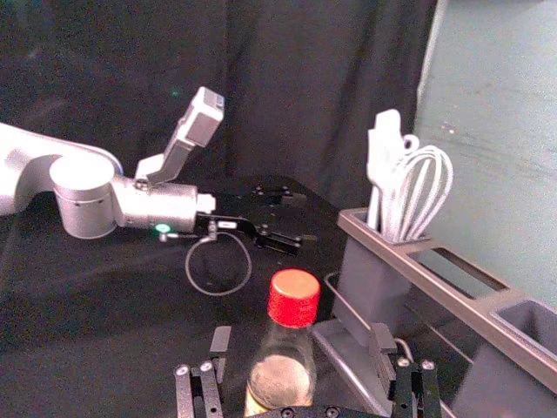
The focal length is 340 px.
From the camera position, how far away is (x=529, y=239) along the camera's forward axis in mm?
700

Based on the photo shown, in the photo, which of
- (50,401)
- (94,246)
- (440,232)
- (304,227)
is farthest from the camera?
(440,232)

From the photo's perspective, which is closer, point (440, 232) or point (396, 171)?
point (396, 171)

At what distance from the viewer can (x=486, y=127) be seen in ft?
2.452

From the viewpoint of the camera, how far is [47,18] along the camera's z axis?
61.0 cm

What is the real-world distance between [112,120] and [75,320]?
47.1 cm

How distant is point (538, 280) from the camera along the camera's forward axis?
694 millimetres

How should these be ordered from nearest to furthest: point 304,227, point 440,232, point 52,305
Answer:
point 52,305
point 304,227
point 440,232

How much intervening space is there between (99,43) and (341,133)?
586mm

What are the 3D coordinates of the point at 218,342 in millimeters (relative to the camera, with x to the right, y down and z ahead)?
(-25, 55, 140)

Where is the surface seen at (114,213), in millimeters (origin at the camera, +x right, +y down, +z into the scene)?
(-182, 4, 380)

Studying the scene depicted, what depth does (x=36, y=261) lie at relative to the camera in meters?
0.471

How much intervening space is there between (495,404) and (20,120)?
2.771ft

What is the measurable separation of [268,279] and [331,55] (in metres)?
0.583

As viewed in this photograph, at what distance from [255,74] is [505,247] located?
0.675 meters

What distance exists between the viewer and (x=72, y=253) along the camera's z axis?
0.491 meters

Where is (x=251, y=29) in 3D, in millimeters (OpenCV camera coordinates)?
(-58, -391, 738)

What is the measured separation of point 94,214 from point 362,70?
722mm

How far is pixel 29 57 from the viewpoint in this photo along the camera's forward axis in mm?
628

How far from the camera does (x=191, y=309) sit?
1.336ft

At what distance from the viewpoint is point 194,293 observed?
433 mm

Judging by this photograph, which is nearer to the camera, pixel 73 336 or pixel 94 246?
pixel 73 336

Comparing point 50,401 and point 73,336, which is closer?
point 50,401
